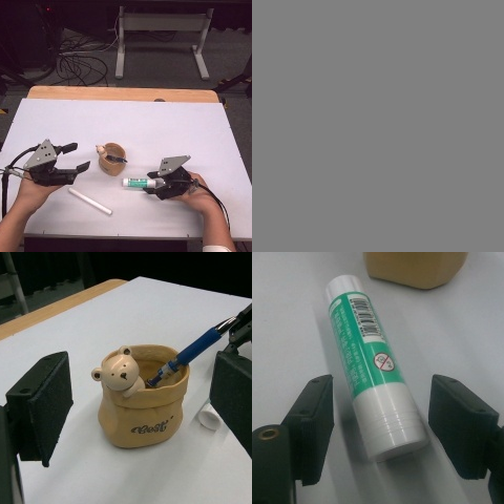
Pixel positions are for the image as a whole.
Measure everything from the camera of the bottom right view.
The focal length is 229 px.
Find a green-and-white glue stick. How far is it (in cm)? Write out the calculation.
Position in the image: (372, 357)
Edges: (345, 373), (393, 358)
Span in the image = √((393 − 345)² + (373 − 358)²) = 50 px
Actual span ≈ 2.3 cm
Distance from the camera = focal length × actual span ÷ span in the image = 229 × 2.3 ÷ 50 = 10.5 cm
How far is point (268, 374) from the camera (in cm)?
12.4
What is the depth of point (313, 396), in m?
0.08
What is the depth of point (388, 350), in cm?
10.7
